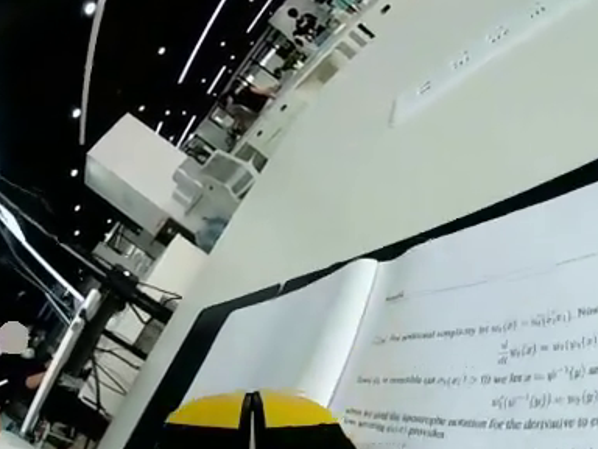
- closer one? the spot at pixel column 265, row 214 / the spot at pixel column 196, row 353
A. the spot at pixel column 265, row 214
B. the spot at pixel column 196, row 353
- B.
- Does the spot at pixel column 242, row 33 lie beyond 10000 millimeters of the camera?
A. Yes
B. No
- B.
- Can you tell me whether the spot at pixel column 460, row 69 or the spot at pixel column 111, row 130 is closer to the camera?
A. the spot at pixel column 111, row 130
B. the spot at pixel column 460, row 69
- B.
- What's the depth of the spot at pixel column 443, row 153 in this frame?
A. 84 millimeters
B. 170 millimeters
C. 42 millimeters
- B.
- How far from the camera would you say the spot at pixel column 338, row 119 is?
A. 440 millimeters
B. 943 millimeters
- A.
